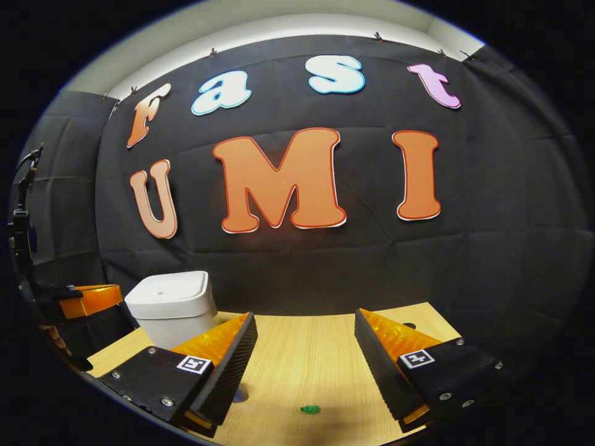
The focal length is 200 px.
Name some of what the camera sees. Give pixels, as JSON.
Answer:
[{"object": "small green scrap", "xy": [309, 409]}]

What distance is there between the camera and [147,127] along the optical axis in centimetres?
51.5

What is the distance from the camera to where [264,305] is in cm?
63.2

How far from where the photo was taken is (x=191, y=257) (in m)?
0.62

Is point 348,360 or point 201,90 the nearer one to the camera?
point 348,360

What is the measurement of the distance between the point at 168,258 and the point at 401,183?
33.40 inches

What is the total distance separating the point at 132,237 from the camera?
0.57 meters

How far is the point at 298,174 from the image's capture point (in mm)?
522

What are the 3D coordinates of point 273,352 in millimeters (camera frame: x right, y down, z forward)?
(-65, 399, 433)

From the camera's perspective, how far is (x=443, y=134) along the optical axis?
0.45 m

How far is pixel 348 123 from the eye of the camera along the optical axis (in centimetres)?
48.2

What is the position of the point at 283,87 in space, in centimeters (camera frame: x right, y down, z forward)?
(-4.2, -47.3, 47.5)

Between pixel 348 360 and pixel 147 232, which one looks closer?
pixel 348 360

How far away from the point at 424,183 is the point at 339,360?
0.61 m

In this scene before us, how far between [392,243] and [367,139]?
351 mm

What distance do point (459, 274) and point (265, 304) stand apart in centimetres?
74.3

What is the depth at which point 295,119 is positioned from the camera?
493 mm
